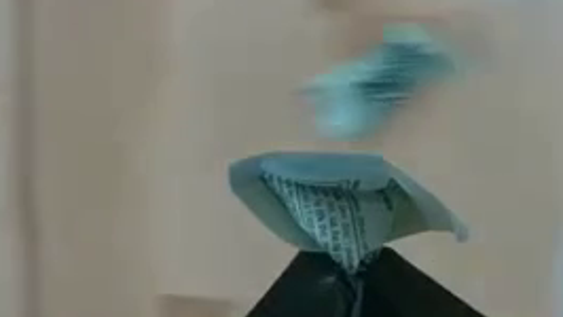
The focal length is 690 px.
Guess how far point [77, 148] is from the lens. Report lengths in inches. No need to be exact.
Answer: Estimated at 9 inches.
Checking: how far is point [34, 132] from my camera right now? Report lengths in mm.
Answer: Its depth is about 223 millimetres.
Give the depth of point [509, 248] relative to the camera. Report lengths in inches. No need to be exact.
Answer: Roughly 8 inches.
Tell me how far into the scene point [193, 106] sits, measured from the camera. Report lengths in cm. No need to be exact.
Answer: I'd estimate 21 centimetres.
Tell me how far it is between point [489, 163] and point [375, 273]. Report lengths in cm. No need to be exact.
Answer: The distance is about 12 centimetres.
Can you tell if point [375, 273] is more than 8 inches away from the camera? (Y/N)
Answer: N
